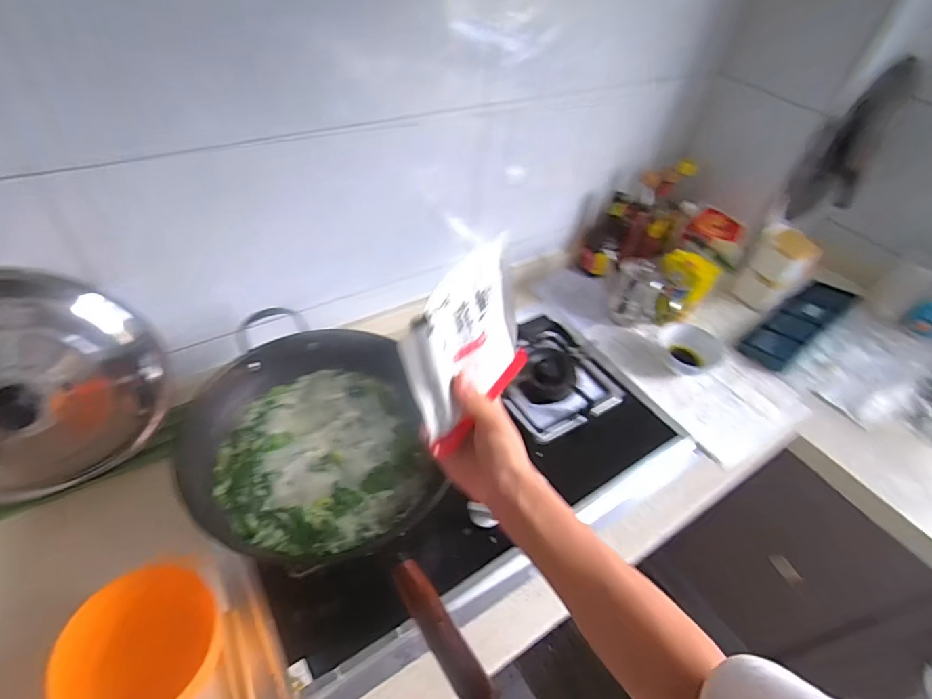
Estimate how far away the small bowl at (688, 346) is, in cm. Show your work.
Edge pixels: (660, 345), (725, 346)
Actual size ≈ 13.2 cm
Size in pixels = sqrt((725 - 660)^2 + (346 - 345)^2) = 65 px
Focal length ≈ 490 px
Distance = focal length * actual size / size in pixels = 490 * 13.2 / 65 = 99.5 cm
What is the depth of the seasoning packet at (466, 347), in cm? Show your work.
Edge pixels: (502, 238), (437, 456)
Actual size ≈ 18.0 cm
Size in pixels = sqrt((502 - 437)^2 + (456 - 238)^2) = 227 px
Distance = focal length * actual size / size in pixels = 490 * 18.0 / 227 = 38.9 cm
